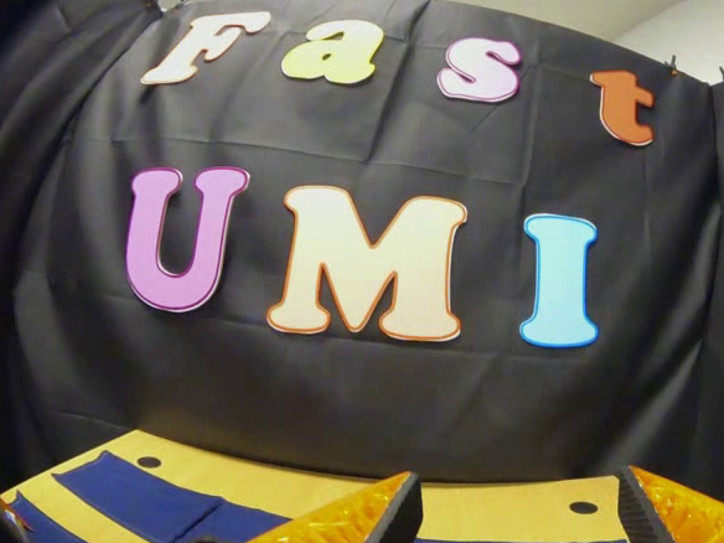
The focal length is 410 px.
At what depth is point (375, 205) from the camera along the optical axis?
0.696 m

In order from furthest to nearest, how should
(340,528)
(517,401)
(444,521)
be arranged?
(517,401), (444,521), (340,528)

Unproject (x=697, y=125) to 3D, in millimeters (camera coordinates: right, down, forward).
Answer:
(887, -522, 752)

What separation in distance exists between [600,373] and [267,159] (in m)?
0.819

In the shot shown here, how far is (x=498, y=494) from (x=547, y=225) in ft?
2.005

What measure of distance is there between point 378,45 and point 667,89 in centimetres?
83.9

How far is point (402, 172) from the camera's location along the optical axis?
0.712 metres

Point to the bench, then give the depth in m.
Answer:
[497,506], 0.565 m

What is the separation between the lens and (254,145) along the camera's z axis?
712 mm

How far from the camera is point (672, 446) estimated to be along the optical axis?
26.24 inches

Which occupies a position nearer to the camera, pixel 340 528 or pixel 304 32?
pixel 340 528

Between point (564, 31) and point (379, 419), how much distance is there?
116.4 centimetres

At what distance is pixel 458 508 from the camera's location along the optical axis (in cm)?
56.9

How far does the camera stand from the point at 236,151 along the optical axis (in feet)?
2.324

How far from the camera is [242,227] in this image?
0.687m

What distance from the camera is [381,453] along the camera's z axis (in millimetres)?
645

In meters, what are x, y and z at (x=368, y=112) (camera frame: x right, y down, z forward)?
(-0.013, -0.353, 0.736)
